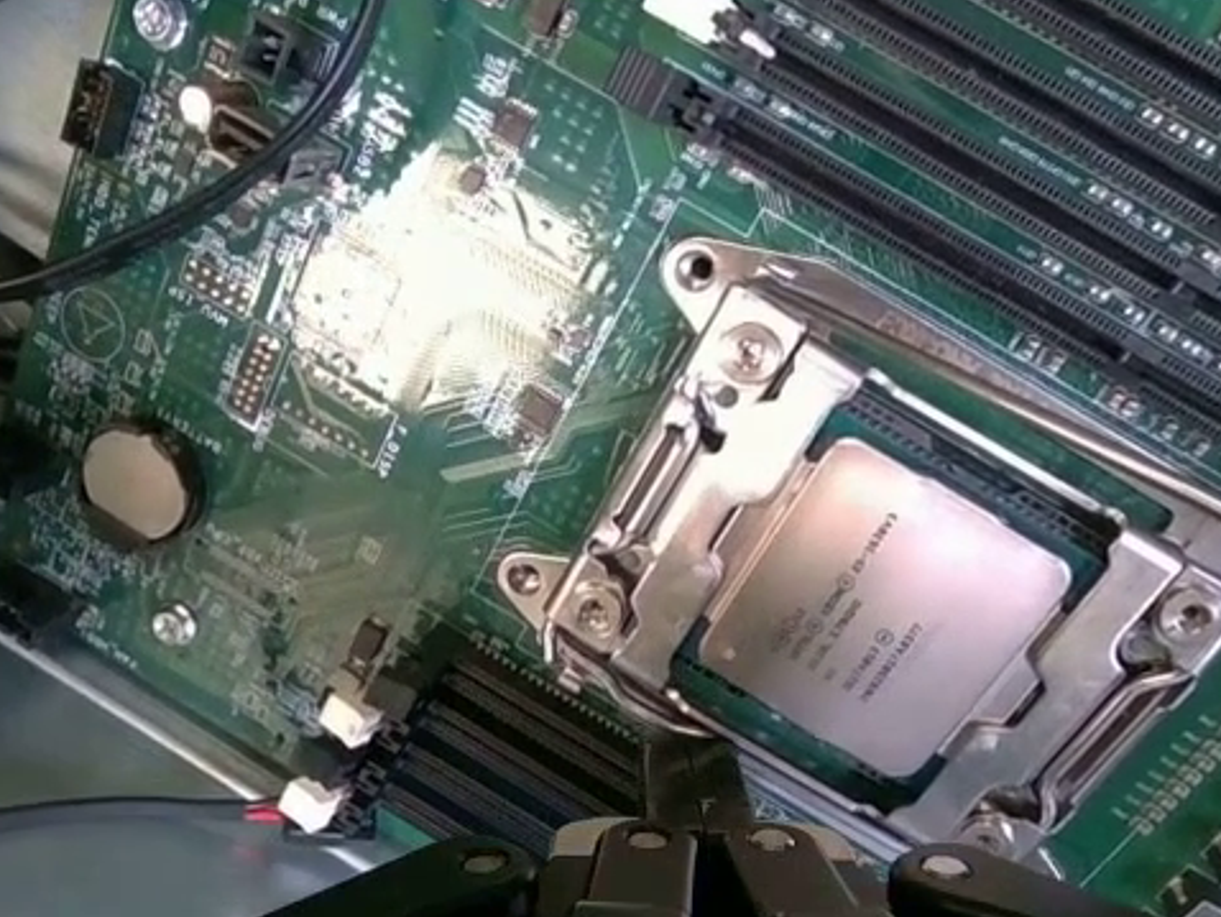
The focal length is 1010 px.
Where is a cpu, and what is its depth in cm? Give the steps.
Pixel: (890, 604)
Edges: (804, 731), (955, 493)
Apparent size = sqrt((955 - 804)^2 + (731 - 493)^2) = 282 px
Actual size ≈ 4.3 cm
Distance = focal length * actual size / apparent size = 1010 * 4.3 / 282 = 15.4 cm
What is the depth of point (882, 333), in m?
0.132
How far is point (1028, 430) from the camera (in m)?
0.136
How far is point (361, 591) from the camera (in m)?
0.173
